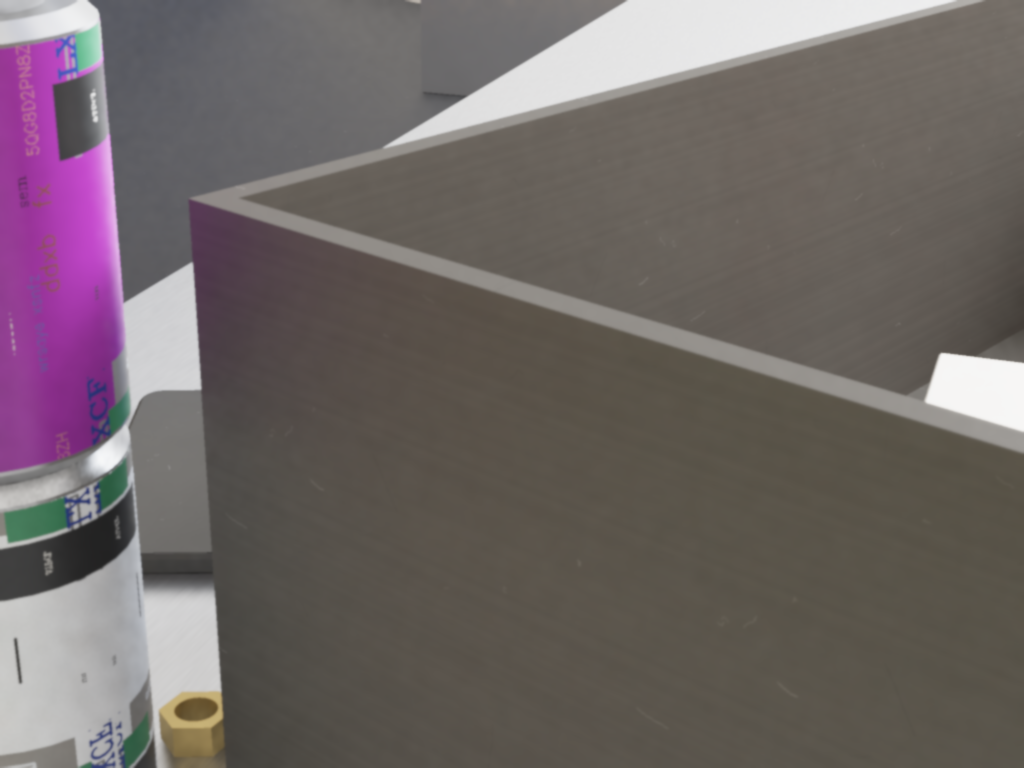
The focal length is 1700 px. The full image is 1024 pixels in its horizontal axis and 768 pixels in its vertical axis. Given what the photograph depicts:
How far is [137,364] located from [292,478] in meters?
0.37

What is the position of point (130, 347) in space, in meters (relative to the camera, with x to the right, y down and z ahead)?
(-0.179, -0.017, 0.798)

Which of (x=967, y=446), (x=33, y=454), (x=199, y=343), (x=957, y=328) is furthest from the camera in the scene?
(x=957, y=328)

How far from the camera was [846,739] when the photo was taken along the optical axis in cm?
33.3

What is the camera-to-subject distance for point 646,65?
139.3 centimetres

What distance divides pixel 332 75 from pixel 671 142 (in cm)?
372.9

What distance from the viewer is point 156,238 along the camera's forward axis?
296.6 centimetres

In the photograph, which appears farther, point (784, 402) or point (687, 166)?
point (687, 166)

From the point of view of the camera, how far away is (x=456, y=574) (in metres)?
0.40

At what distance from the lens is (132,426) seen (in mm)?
694

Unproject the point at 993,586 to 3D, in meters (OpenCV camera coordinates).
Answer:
(0.085, 0.036, 0.301)

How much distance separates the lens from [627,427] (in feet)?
1.14

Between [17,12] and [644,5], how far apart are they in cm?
131.9

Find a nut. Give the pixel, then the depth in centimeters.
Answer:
(193, 724), 49.3 centimeters

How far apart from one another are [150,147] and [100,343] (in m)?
3.23

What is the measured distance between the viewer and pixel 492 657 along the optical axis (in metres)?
0.40

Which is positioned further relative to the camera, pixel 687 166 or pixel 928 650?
pixel 687 166

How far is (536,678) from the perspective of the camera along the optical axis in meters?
0.39
